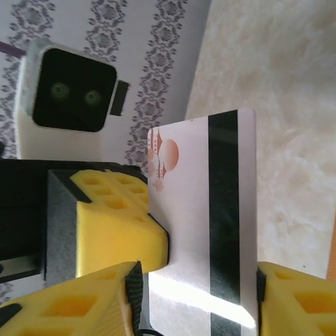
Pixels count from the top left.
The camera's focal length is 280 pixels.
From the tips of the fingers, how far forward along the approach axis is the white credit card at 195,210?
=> Approximately 1.1 cm.
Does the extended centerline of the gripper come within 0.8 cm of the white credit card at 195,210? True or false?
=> False
